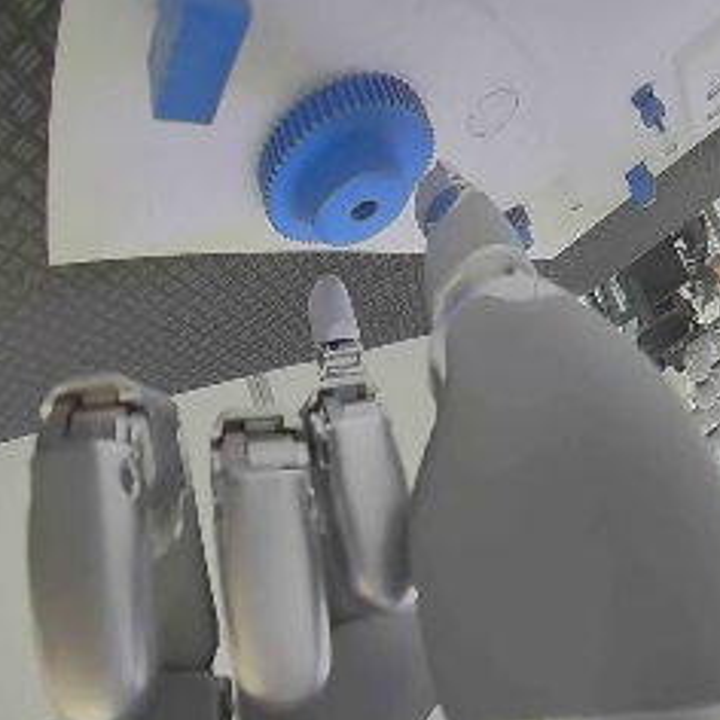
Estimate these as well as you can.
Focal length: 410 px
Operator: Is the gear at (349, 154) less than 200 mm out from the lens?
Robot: yes
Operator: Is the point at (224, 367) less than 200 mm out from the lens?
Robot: no
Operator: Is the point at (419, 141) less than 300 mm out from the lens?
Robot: yes
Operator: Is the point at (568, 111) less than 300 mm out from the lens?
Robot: yes
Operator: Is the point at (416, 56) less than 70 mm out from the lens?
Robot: no
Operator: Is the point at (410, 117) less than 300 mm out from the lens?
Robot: yes
